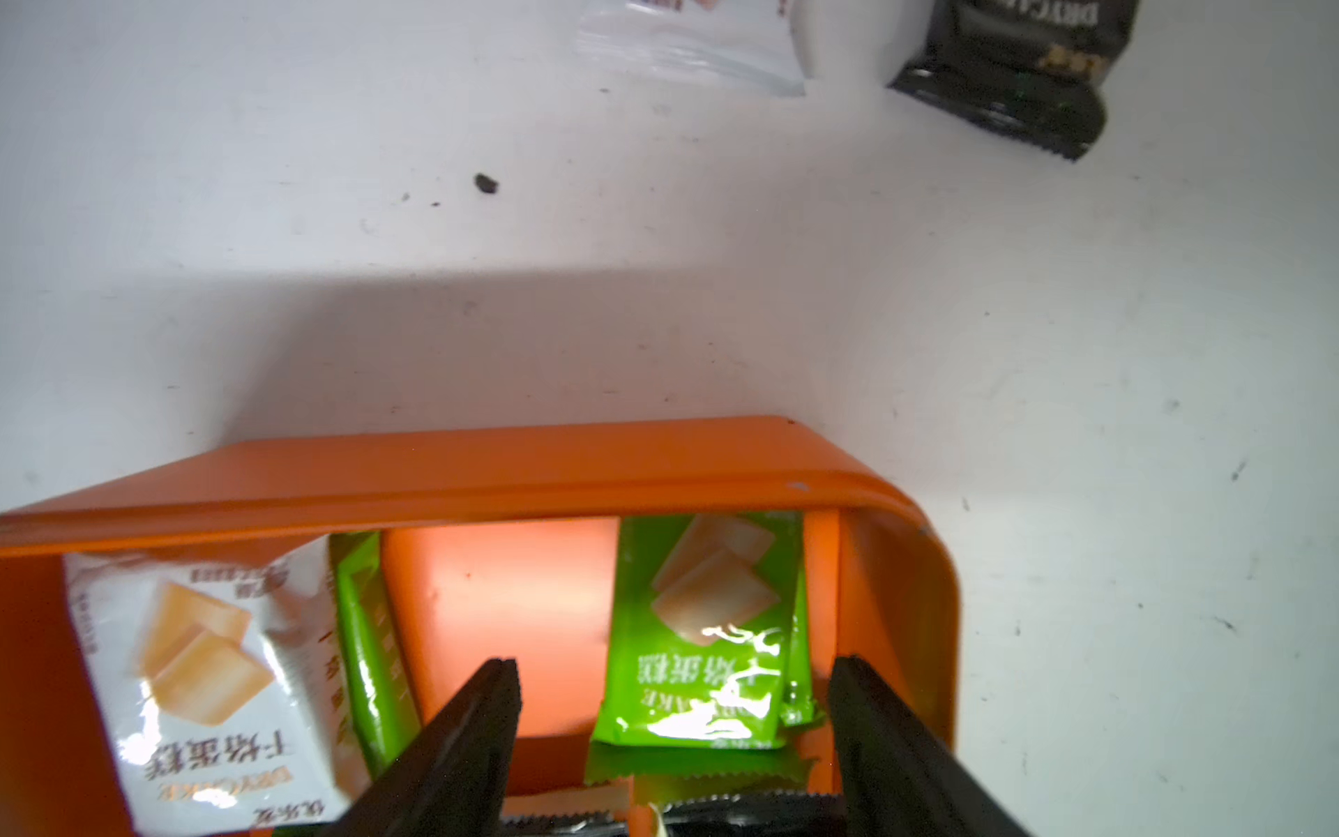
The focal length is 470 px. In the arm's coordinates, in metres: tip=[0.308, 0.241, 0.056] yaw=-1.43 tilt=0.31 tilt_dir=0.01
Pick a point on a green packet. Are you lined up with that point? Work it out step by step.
Green packet: at (694, 630)
Where the gripper would land: (668, 617)
Error right in the picture: about 0.007 m
Error up in the picture: about -0.004 m
Picture right, in the arm's axes = (cos(yaw), sin(yaw)) = (cos(-1.43), sin(-1.43)) = (0.140, -0.990)
Picture up, in the arm's axes = (-sin(yaw), cos(yaw)) = (0.990, 0.140)
Move = error right * picture right + error up * picture up = 0.007 * (0.140, -0.990) + (-0.004) * (0.990, 0.140) = (-0.003, -0.007) m
Goal = tip + move = (0.308, 0.241) + (-0.003, -0.007) = (0.305, 0.234) m
Length of the move = sqrt((-0.003)^2 + (-0.007)^2) = 0.008 m
Lined up (within 0.02 m)? 0.008 < 0.02, so yes
